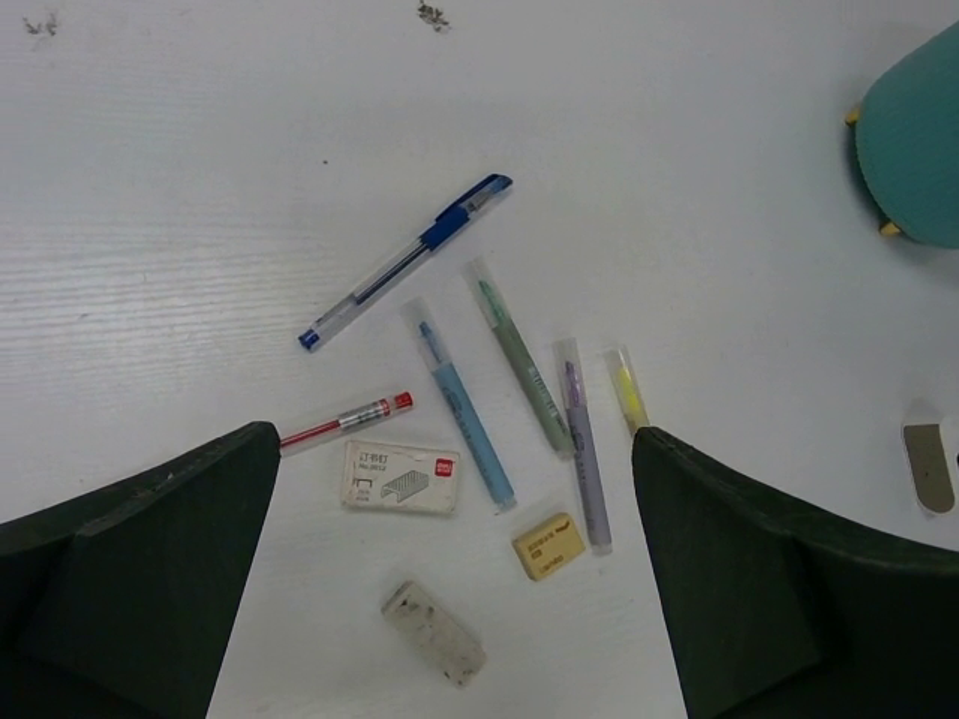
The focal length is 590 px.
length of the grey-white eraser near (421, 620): 56 mm.
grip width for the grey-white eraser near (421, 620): 21 mm.
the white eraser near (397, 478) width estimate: 30 mm.
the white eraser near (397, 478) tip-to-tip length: 54 mm.
